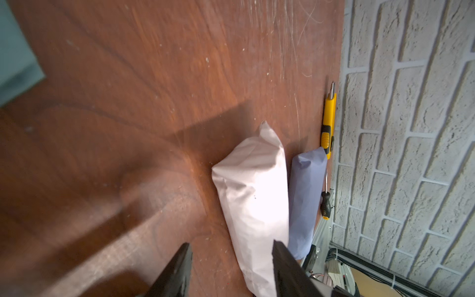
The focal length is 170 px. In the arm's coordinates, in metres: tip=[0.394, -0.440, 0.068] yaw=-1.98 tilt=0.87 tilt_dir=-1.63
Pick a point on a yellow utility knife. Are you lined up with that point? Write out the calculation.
Yellow utility knife: at (327, 138)
Spot straight below the gripper: (188, 216)
Offset right in the image ≈ 0.326 m
Offset up in the image ≈ 0.026 m
Image right, in the arm's axes = (cos(yaw), sin(yaw)) = (cos(-1.98), sin(-1.98)) = (-0.398, -0.917)
Image up, in the arm's axes = (-sin(yaw), cos(yaw)) = (0.917, -0.398)
Move = offset right × image right + offset up × image up = 0.326 × (-0.398, -0.917) + 0.026 × (0.917, -0.398) = (-0.106, -0.309) m
Target = tip + move = (0.394, -0.440) + (-0.106, -0.309) = (0.288, -0.749) m
Distance to move = √((-0.106)² + (-0.309)²) = 0.327 m
Lined up (within 0.02 m)? 0.327 ≥ 0.02, so no
